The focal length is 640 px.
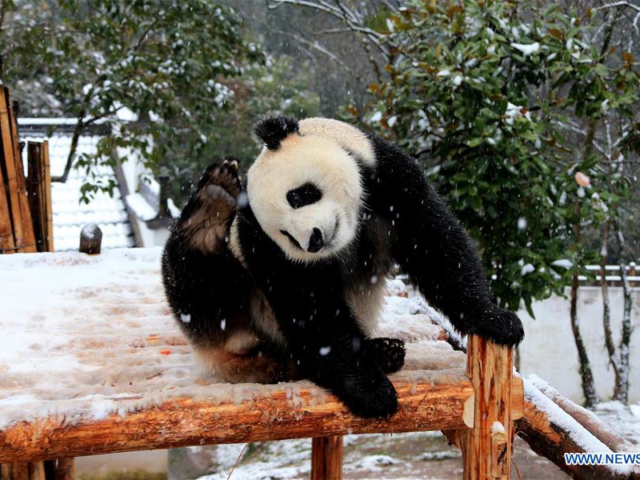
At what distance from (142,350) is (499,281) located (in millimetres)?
2368

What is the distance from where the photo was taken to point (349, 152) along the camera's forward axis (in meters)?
2.13

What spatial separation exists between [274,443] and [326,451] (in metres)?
4.70

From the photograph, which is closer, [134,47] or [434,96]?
[434,96]

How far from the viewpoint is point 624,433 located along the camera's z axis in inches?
264

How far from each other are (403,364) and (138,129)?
479cm

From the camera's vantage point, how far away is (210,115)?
24.3ft

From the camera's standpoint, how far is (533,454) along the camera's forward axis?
21.1 feet

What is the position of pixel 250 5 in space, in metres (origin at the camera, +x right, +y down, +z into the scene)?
(-1.42, -4.84, 13.11)

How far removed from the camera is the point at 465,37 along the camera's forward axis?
4301 mm

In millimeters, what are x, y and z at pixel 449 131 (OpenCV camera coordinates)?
(823, -690, 4034)

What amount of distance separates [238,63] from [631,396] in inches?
286

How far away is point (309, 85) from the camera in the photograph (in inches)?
525

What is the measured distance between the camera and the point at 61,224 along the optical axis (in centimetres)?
757

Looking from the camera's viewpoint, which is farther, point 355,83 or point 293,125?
point 355,83

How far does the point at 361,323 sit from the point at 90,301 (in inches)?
60.5

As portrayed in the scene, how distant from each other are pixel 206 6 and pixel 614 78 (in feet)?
12.5

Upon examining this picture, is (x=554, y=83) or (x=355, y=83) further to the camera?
(x=355, y=83)

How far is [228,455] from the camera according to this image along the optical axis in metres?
7.58

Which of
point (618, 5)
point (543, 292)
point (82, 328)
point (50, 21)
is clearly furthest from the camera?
point (50, 21)

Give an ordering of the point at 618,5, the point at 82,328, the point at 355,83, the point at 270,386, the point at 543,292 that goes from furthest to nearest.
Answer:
the point at 355,83 → the point at 618,5 → the point at 543,292 → the point at 82,328 → the point at 270,386

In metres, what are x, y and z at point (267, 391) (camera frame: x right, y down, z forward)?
(-0.16, 0.46, 1.92)

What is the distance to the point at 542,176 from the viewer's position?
3993mm
